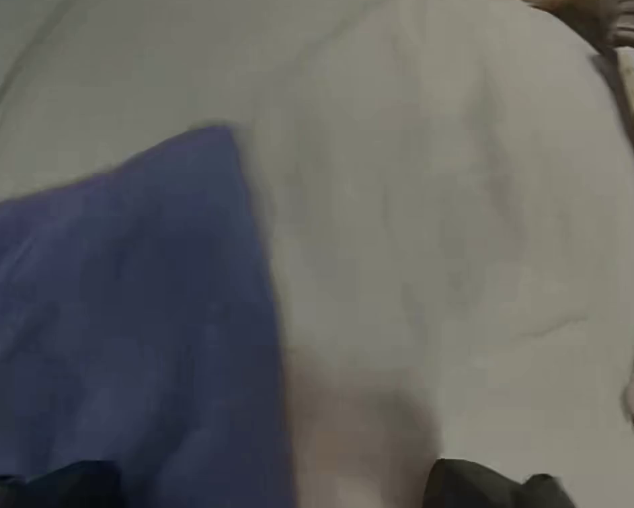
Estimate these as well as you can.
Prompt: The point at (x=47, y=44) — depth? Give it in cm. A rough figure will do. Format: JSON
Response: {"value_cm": 20}

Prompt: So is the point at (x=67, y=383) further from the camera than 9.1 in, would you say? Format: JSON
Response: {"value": false}

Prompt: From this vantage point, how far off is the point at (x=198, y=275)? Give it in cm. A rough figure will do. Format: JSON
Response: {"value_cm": 12}

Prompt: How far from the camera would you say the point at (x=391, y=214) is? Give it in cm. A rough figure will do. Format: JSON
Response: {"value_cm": 13}

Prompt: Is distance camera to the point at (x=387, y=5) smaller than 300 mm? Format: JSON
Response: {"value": true}

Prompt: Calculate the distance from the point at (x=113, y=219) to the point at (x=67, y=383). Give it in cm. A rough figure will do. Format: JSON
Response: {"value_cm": 6}

